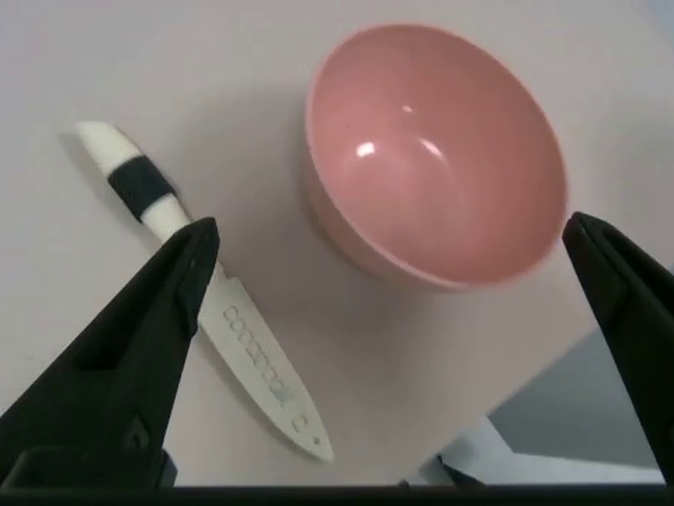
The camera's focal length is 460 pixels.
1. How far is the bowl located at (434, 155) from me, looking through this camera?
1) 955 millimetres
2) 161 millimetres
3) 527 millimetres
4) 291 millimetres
4)
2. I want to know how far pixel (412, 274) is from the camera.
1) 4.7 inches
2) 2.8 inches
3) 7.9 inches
3)
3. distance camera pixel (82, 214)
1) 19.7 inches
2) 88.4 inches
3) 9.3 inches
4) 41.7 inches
3)
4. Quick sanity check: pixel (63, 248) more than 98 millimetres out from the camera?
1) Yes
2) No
1)
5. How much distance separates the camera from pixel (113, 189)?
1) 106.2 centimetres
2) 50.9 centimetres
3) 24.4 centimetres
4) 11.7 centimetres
3)
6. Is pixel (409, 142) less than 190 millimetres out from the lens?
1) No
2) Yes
1)
